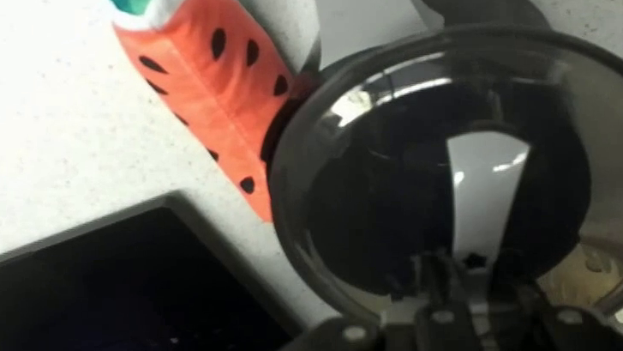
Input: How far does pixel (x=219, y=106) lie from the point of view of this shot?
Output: Roughly 25 centimeters from the viewpoint.
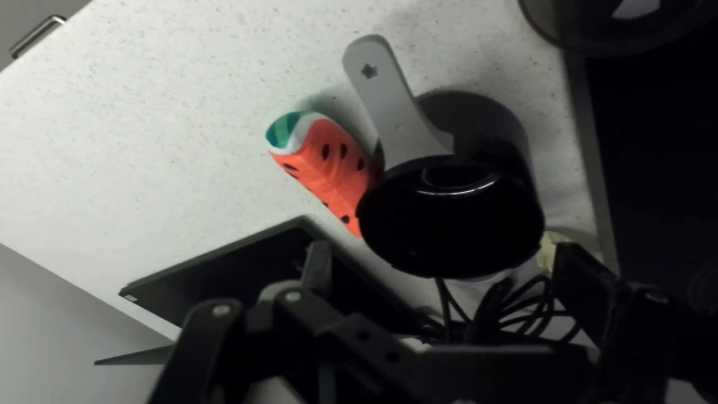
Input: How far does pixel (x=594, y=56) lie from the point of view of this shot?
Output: Roughly 23 centimeters from the viewpoint.
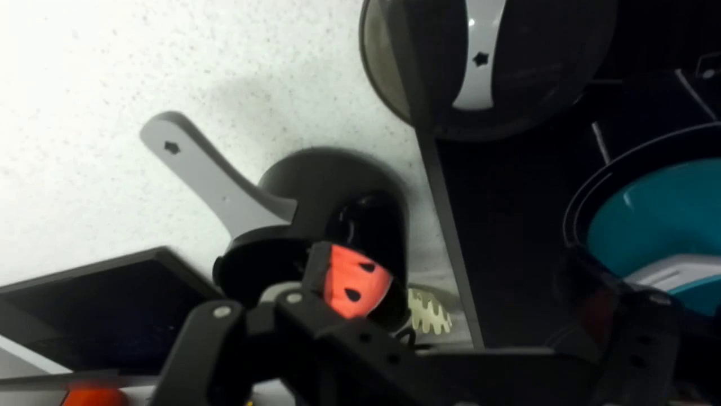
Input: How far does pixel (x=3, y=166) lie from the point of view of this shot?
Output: Roughly 32 centimeters from the viewpoint.
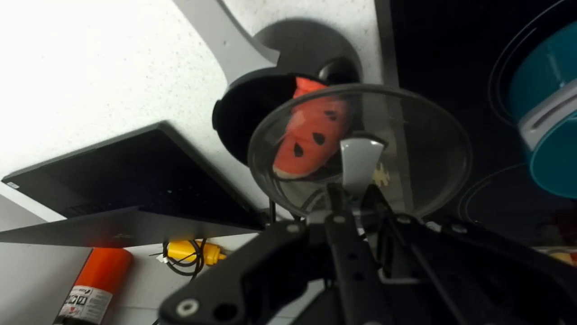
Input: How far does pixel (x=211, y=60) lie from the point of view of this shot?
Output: Roughly 30 centimeters from the viewpoint.
